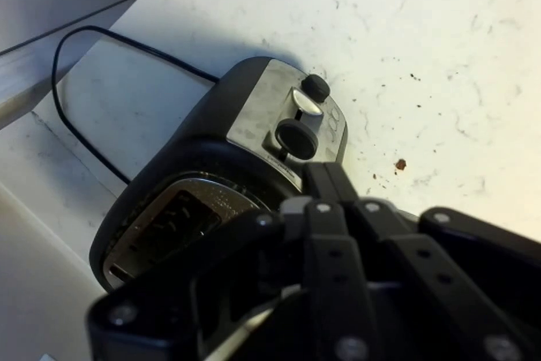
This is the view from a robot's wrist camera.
Q: will need to grip the round black knob located at 295,134, how wide is it
Roughly is fine. Tell me briefly.
A: I'd put it at 24 millimetres.
Q: Figure out the length of the round black knob located at 295,134. Roughly is fine. Tell me briefly.
A: Around 35 millimetres, longest side.
